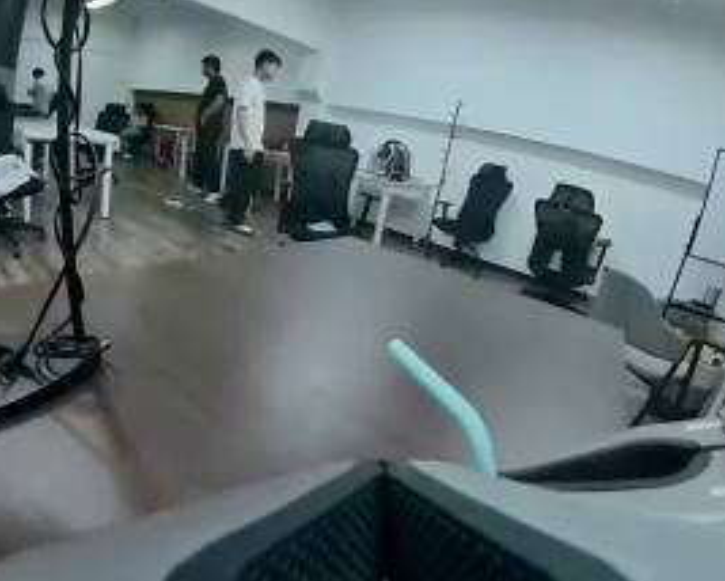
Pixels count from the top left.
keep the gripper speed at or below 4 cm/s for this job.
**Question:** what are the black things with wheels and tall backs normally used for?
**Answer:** they're office chairs, used for sitting at a desk.

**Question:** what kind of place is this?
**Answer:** it looks like an office or workspace with white walls and a wood-look floor.

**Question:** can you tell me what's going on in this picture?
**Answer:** a bent teal tube sticks up in front of a big brown tabletop, with office chairs, white tables and a few people in the room behind it.

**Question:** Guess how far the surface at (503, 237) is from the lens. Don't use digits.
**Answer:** four hundred three centimetres

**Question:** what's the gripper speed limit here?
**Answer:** the gripper speed limit is 4 cm/s.

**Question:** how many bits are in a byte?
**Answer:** eight bits

